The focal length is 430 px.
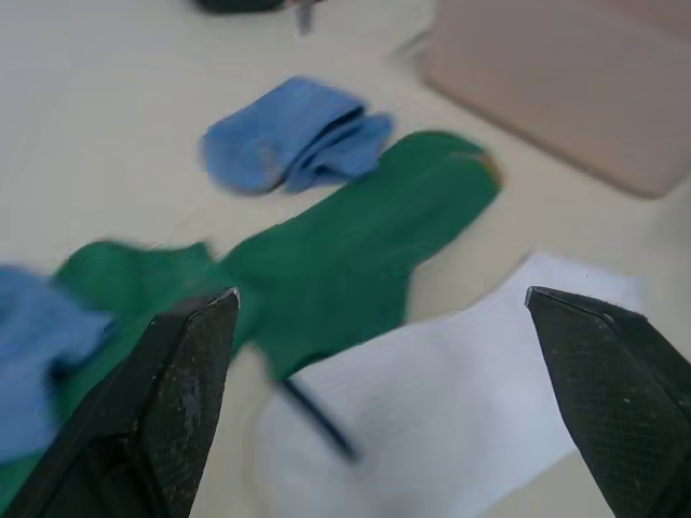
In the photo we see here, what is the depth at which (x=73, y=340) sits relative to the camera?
0.583 ft

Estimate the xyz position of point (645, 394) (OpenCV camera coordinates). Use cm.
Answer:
(4.4, 2.0, 6.3)

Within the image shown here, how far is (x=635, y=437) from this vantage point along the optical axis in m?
0.07

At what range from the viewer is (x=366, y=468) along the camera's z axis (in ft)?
0.56

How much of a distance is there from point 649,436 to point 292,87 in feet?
0.95

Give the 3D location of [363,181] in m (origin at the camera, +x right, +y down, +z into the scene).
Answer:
(0.010, -0.046, 0.265)

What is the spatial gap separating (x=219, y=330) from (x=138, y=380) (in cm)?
2.8

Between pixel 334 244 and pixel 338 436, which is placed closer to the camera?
pixel 338 436

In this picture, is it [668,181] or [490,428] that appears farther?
[668,181]

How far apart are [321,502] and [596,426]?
4.72 inches

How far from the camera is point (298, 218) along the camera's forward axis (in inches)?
9.49

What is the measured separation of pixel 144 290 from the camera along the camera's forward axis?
0.20 meters

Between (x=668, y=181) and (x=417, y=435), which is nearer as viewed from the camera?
(x=417, y=435)

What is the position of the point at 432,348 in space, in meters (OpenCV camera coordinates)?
(0.041, 0.044, 0.208)

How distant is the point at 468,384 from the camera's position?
0.650ft

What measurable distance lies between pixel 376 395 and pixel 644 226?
0.22m

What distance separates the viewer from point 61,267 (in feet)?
0.67

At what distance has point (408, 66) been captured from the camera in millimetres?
382

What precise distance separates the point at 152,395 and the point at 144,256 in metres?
0.17

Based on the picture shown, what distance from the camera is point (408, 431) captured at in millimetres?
182

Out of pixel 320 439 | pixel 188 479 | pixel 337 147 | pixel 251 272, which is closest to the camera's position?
pixel 188 479

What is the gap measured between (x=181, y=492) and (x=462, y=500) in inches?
5.33

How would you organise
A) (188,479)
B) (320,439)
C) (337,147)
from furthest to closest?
(337,147) > (320,439) > (188,479)
